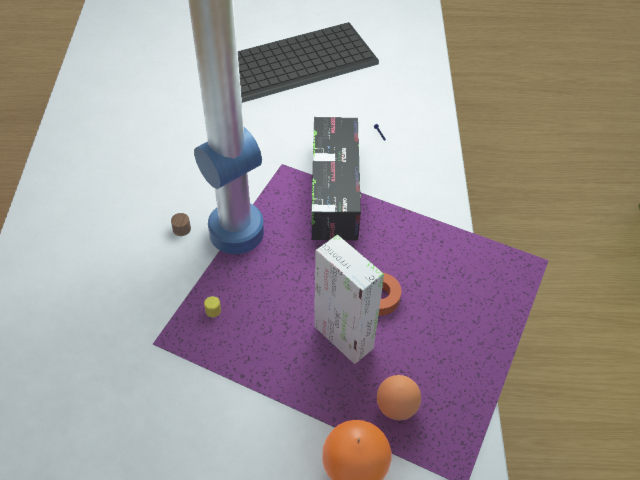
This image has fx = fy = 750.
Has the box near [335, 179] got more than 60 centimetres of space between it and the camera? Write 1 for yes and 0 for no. 1
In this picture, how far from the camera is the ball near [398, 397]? 92.8 centimetres.
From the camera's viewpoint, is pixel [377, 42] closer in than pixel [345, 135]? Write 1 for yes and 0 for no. 0
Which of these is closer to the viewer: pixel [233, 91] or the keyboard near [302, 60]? Pixel [233, 91].
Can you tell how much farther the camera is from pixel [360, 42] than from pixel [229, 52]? 57.0 centimetres.
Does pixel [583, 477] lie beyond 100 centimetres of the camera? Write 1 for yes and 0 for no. 1
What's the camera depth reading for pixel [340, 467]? 86.3 centimetres.
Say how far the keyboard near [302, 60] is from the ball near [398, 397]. 72.1 centimetres.
